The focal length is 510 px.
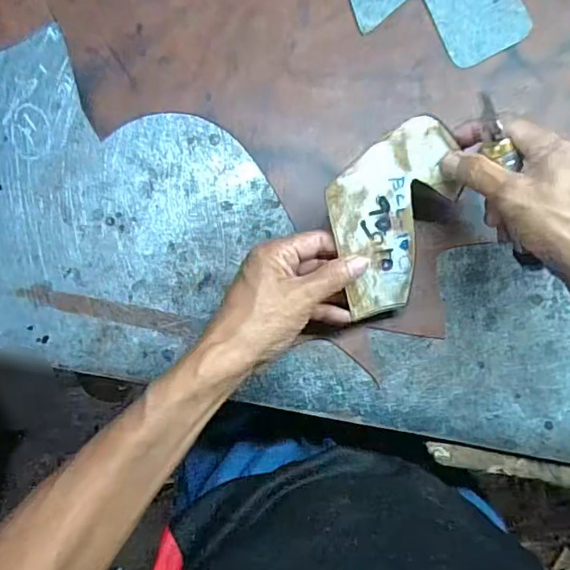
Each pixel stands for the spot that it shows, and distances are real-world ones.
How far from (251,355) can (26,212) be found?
0.779 ft

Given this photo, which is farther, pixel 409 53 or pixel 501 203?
pixel 409 53

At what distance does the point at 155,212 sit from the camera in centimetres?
43.5

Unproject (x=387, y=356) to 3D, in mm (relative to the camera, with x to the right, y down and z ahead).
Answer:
(88, 61, 442)

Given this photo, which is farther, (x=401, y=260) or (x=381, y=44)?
(x=381, y=44)

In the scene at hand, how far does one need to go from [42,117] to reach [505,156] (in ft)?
1.20

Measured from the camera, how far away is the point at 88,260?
42.8cm

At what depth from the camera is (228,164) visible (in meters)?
0.44

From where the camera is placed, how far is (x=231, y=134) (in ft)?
1.44

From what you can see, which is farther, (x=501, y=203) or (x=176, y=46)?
(x=176, y=46)

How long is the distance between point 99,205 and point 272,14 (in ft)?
0.72

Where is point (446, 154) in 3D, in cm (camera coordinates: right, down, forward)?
(12.0, -9.7, 38.0)

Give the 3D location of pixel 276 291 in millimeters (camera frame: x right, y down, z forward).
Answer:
(-6, 5, 343)

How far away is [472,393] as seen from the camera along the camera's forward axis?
44.2 centimetres

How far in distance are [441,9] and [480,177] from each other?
19.2 centimetres

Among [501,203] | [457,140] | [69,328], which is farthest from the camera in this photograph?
[69,328]

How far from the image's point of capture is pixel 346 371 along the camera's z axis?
439 millimetres

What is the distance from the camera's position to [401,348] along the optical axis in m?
0.44

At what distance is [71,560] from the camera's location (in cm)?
29.2

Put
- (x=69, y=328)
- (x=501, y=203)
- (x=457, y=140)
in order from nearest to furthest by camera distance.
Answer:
(x=501, y=203) < (x=457, y=140) < (x=69, y=328)

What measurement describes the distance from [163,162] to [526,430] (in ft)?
1.27

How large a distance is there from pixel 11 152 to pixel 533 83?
455 mm

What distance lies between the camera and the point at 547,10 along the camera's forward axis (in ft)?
1.50
